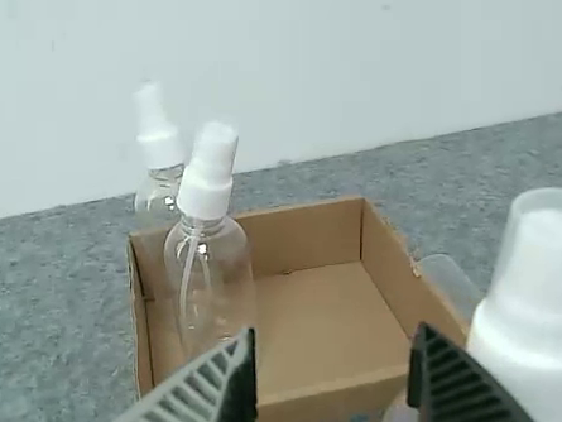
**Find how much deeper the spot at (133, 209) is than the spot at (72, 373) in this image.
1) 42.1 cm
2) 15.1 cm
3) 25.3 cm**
2

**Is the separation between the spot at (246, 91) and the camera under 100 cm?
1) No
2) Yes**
2

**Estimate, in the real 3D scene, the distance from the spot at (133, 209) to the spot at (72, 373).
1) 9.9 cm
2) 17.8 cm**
2

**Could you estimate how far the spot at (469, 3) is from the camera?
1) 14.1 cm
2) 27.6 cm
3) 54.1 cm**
3

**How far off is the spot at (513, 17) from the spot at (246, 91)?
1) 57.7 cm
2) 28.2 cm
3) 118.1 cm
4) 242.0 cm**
2

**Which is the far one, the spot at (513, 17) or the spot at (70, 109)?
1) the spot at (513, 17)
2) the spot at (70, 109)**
1

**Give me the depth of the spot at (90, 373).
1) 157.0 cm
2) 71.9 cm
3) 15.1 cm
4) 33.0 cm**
4

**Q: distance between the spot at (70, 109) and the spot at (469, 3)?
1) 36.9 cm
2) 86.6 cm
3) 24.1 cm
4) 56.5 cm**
1

